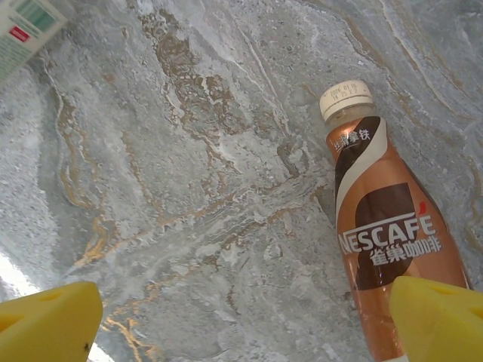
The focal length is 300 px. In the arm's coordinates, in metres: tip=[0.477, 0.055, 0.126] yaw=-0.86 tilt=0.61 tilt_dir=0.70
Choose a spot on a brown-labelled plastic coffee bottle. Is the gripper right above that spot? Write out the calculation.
Brown-labelled plastic coffee bottle: at (381, 227)
Spot straight below the gripper: (244, 260)
Offset right in the image ≈ 0.070 m
Offset up in the image ≈ 0.020 m
Image right, in the arm's axes = (cos(yaw), sin(yaw)) = (cos(-0.86), sin(-0.86)) = (0.652, -0.758)
Image up, in the arm's axes = (-sin(yaw), cos(yaw)) = (0.758, 0.652)
Move = offset right · image right + offset up · image up = 0.070 · (0.652, -0.758) + 0.020 · (0.758, 0.652) = (0.061, -0.040) m
New position = tip + move = (0.477, 0.055) + (0.061, -0.040) = (0.538, 0.015) m
Length of the move = √(0.061² + (-0.040)²) = 0.073 m
Lined up (within 0.02 m)? 0.073 ≥ 0.02, so no
